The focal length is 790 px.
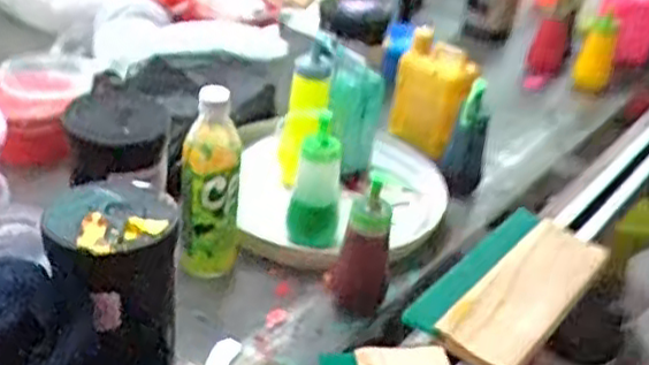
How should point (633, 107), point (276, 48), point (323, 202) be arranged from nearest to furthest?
point (323, 202) → point (276, 48) → point (633, 107)

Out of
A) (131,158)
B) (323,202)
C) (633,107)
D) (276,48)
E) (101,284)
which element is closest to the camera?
(101,284)

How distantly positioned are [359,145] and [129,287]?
0.421 metres

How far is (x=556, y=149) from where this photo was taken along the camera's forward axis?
1235 millimetres

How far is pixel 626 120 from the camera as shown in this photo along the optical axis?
1.309 metres

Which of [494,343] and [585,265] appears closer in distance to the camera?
[494,343]

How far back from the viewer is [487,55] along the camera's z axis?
145.9cm

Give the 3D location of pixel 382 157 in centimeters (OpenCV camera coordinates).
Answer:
(7.6, -3.3, 103.8)

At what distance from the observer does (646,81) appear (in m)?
1.339

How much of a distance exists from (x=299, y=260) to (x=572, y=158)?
2.039 ft

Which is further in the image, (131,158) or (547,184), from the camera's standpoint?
(547,184)

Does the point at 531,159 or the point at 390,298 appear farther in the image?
the point at 531,159

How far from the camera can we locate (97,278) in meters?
0.624

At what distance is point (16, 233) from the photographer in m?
0.718

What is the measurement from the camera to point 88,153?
2.559 feet

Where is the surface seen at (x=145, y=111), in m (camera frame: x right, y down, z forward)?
(-0.180, -0.072, 0.793)

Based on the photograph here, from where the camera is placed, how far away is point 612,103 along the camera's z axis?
1.281m

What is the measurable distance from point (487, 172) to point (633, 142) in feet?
0.993

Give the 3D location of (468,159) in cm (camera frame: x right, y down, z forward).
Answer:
(20.3, -3.2, 111.5)

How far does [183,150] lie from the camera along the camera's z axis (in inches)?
31.42

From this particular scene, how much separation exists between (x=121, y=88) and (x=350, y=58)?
26.7cm

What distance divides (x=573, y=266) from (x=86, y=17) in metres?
0.783

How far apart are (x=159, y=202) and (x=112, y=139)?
130 millimetres
